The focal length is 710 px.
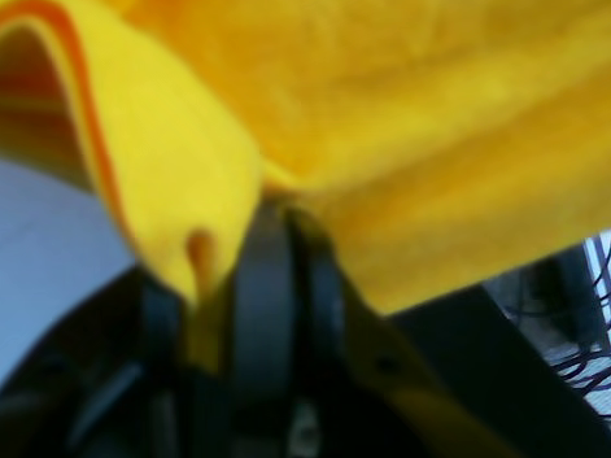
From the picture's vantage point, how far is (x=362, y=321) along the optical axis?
0.095 meters

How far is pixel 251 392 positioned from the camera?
0.299 feet

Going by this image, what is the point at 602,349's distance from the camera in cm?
91.3

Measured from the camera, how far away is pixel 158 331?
0.294ft

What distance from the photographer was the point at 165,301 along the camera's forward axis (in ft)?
0.302

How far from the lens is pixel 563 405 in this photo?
1.786 feet
